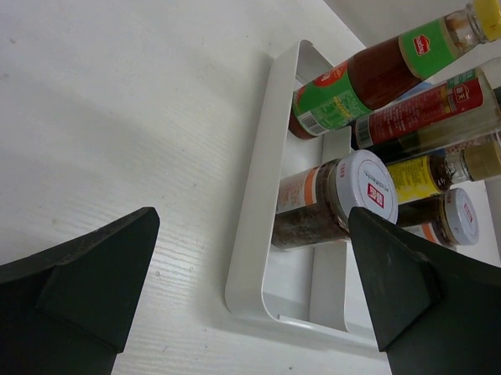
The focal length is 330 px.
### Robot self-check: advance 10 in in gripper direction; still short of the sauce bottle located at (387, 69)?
No.

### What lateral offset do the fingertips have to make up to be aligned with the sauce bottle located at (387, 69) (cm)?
right by 10.5

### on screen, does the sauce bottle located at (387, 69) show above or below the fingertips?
Above.

